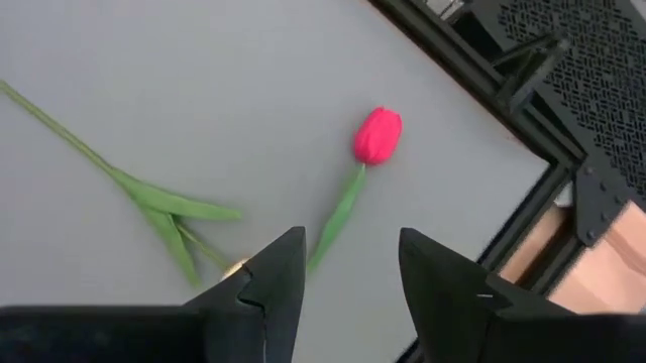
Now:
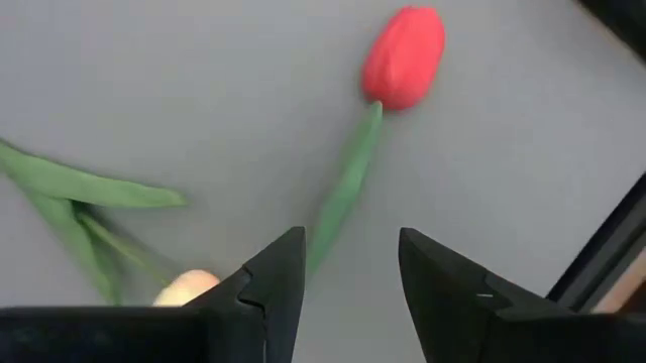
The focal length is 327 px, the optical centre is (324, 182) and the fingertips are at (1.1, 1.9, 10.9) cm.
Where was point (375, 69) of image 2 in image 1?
[361, 144]
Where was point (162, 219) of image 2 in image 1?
[226, 227]
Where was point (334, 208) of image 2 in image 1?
[334, 223]
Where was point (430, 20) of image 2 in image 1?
[393, 118]
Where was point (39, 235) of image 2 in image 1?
[145, 236]
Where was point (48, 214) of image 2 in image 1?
[156, 223]
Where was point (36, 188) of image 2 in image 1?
[149, 205]
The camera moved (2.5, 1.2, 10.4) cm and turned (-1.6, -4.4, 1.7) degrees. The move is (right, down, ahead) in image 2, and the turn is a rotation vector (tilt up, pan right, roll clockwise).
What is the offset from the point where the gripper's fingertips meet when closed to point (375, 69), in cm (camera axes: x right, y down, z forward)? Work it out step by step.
In image 1: (361, 144)
Lens distortion: small
Without the rotation = (361, 144) rotated by (1.6, 4.4, -1.7) degrees = (386, 133)
Disparity in y = 133 - 69 = 64 px
Pixels from centre = 133 - 182 = -49 px
Depth = (focal length * move down - pixels from centre * move ahead) / disparity = (327 * 1.2 - (-49) * 10.4) / 64 = (392.4 - (-509.6)) / 64 = 902 / 64 = 14.1 cm
Right of the camera = (x - centre x) * depth / focal length = (375 - 324) * 14.1 / 327 = 2.2 cm
Down from the camera = (y - centre y) * depth / focal length = (69 - 182) * 14.1 / 327 = -4.9 cm
Offset = (right, down, depth) - fingertips = (2.2, -4.9, 14.1) - (1.1, 1.9, 10.9) = (1.1, -6.8, 3.2) cm
Would the fingertips close on that exact spot? no
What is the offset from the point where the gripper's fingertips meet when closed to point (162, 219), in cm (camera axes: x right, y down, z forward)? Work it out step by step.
In image 1: (226, 227)
Lens distortion: small
Without the rotation = (226, 227) rotated by (1.6, 4.4, -1.7) degrees = (254, 219)
Disparity in x = 254 - 162 = 92 px
Pixels from centre = 254 - 324 = -70 px
Depth = (focal length * move right - pixels from centre * move ahead) / disparity = (327 * 2.5 - (-70) * 10.4) / 92 = (817.5 - (-728)) / 92 = 1545.5 / 92 = 16.8 cm
Right of the camera = (x - centre x) * depth / focal length = (162 - 324) * 16.8 / 327 = -8.3 cm
Down from the camera = (y - centre y) * depth / focal length = (219 - 182) * 16.8 / 327 = 1.9 cm
Offset = (right, down, depth) - fingertips = (-8.3, 1.9, 16.8) - (1.1, 1.9, 10.9) = (-9.4, 0.0, 5.9) cm
Would the fingertips close on that exact spot? no
